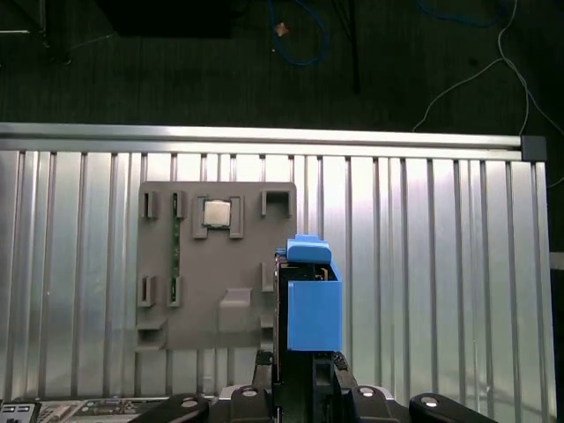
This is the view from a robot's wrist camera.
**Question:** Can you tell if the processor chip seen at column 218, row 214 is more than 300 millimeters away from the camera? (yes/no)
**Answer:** Yes

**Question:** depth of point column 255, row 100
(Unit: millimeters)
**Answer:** It's roughly 1289 millimeters from the lens.

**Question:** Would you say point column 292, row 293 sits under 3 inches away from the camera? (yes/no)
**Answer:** No

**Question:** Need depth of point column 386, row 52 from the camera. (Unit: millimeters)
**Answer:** The depth is 1344 millimeters.

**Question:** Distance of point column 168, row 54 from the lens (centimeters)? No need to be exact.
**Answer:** Depth: 128 centimeters.

